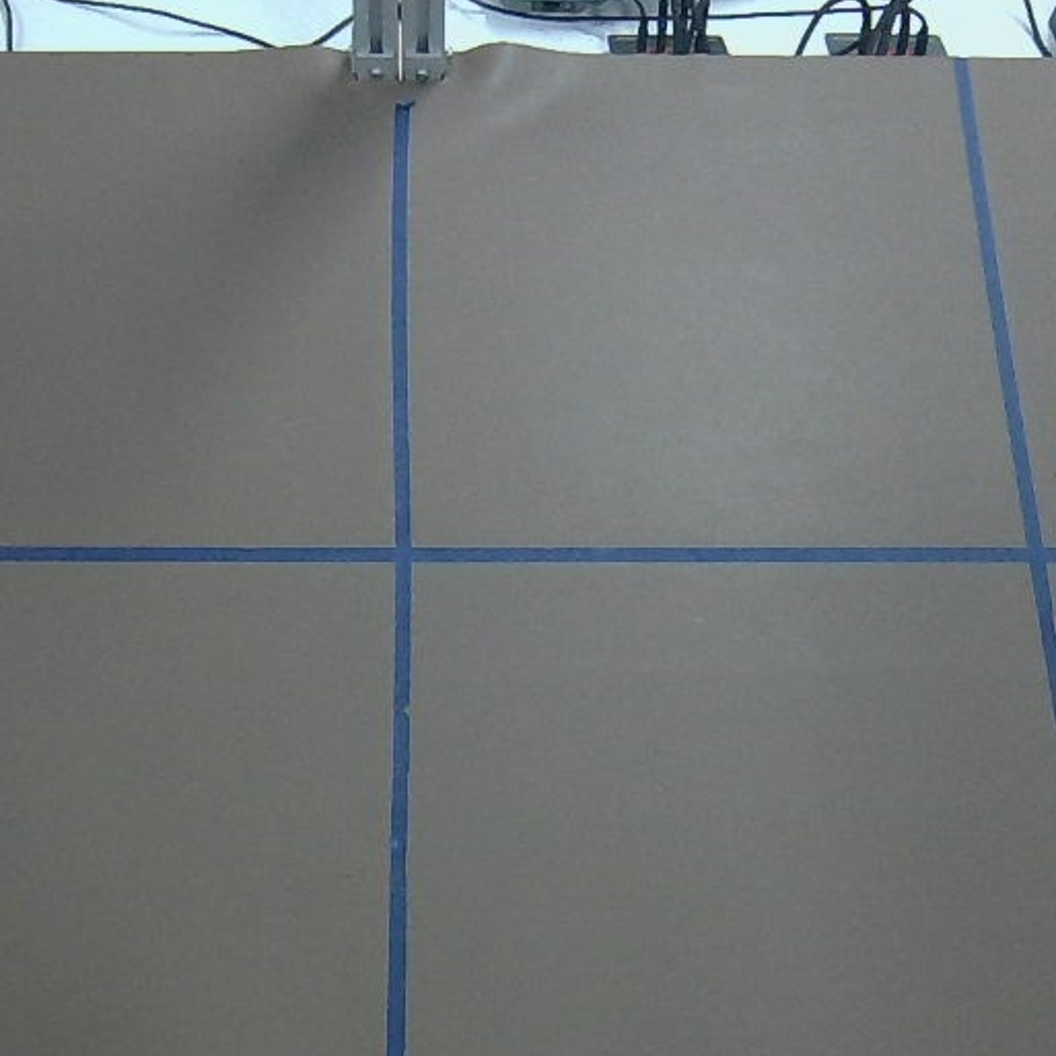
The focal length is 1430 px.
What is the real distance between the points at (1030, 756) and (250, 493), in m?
0.509
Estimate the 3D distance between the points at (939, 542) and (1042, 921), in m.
0.246
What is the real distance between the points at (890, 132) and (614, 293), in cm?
25.0
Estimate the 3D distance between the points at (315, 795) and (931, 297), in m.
0.545
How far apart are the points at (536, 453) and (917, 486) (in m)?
0.248
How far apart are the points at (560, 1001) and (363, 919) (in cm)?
12.1
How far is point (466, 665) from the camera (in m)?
0.870
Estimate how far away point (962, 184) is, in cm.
101.0
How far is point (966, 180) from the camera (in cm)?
101.2
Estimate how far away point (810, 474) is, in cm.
92.9
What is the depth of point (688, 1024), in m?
0.797
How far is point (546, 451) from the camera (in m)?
0.931
